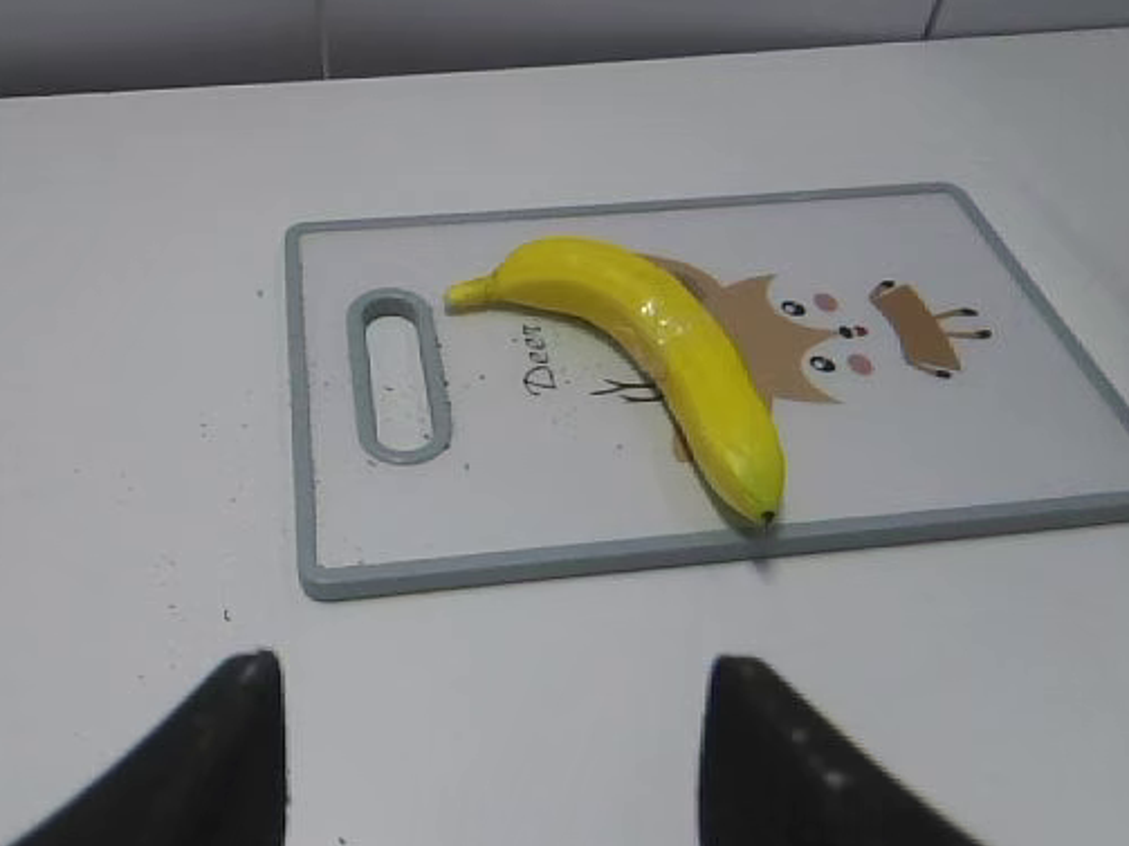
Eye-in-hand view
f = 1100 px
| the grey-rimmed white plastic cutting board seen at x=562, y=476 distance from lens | 45.7 centimeters |
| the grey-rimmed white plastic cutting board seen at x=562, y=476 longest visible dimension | 36.3 centimeters |
